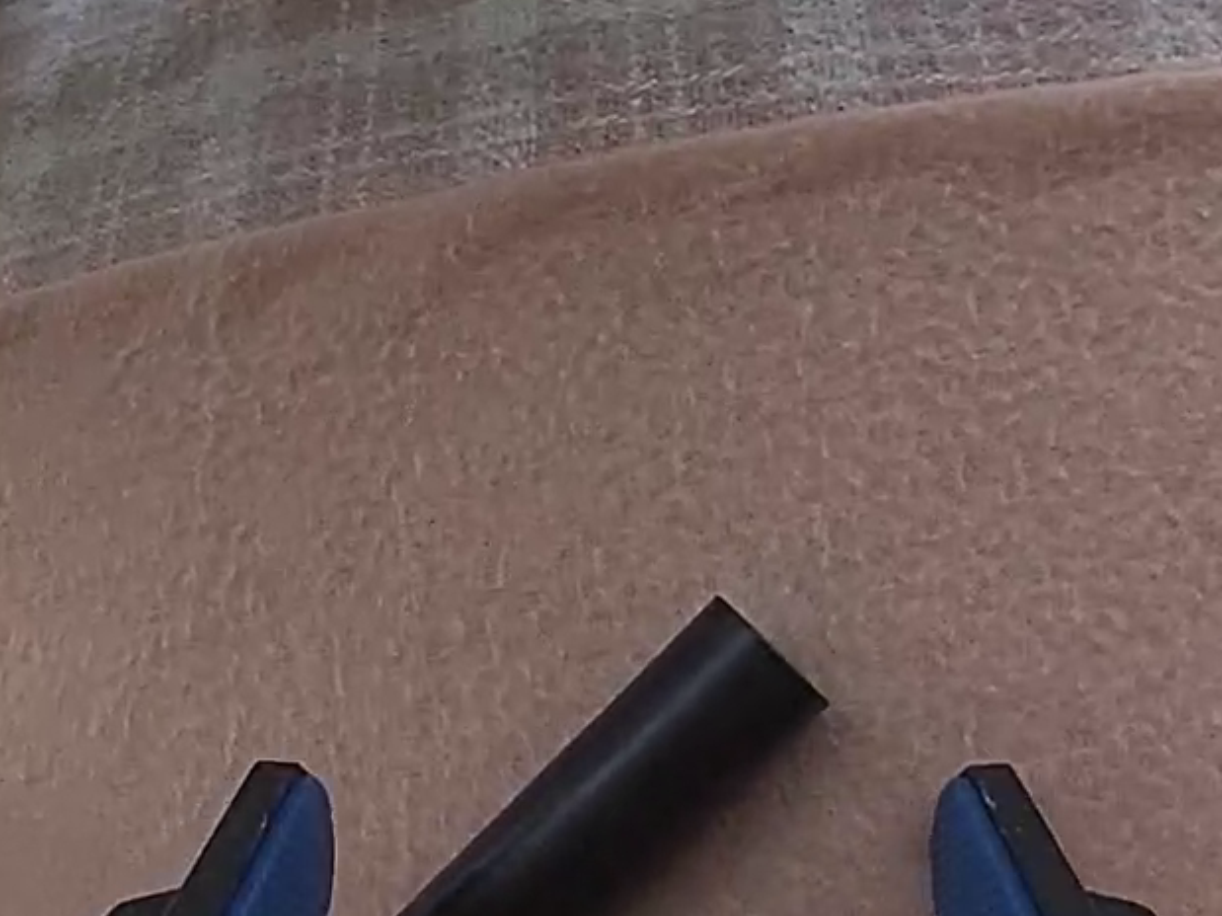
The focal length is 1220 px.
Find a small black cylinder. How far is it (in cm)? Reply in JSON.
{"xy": [715, 699], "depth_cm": 12.0}
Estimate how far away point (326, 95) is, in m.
0.184
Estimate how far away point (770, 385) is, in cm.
14.4
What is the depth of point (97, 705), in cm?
15.9
